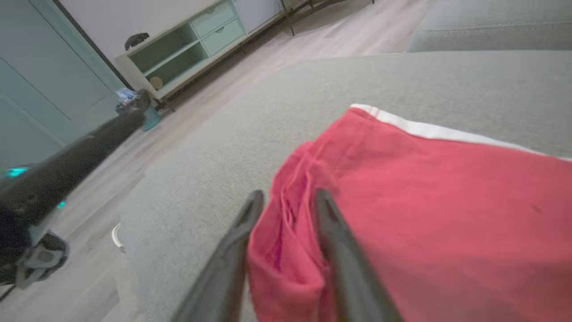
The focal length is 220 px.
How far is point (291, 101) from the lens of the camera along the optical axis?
1.112ft

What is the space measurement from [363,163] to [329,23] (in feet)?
7.137

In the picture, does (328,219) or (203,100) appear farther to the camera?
(203,100)

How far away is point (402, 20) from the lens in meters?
1.347

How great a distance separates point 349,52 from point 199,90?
1.385m

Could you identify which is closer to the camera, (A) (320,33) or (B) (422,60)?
(B) (422,60)

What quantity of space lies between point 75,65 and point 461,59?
2.489m

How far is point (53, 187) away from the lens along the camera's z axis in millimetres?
105

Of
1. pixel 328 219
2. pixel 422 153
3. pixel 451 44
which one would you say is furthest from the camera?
pixel 451 44

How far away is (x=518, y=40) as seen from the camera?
0.333 metres

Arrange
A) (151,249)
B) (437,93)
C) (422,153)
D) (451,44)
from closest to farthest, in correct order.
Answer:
1. (422,153)
2. (437,93)
3. (151,249)
4. (451,44)

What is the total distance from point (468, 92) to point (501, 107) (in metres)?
0.037

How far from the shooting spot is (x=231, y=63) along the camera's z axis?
87.32 inches

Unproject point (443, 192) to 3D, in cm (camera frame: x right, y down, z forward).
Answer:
(8.6, 0.8, 11.9)

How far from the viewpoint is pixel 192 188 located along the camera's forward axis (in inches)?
11.65

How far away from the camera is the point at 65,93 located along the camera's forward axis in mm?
1711

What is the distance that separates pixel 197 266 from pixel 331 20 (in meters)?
2.287

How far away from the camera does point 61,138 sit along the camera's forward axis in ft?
5.915

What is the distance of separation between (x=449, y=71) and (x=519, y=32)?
0.783ft

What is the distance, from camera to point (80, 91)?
176.5 cm

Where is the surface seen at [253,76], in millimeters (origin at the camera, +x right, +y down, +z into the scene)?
(-252, -783, 1681)

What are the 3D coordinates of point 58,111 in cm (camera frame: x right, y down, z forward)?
(-187.9, -55.7, 172.5)

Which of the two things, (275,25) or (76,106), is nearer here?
(76,106)
